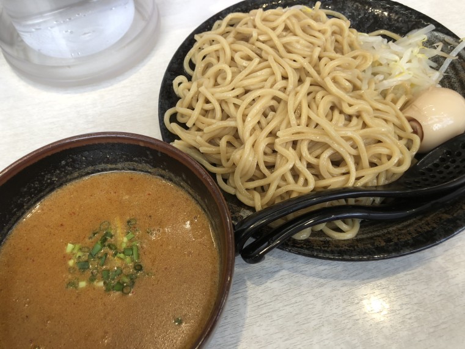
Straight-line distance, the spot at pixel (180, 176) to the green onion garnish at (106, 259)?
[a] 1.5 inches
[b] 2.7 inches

b

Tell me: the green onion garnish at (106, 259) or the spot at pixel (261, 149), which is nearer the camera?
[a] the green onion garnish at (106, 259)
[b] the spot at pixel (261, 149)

a

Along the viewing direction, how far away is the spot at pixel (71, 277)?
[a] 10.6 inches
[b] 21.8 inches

a

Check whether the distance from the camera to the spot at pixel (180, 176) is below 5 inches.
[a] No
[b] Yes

a

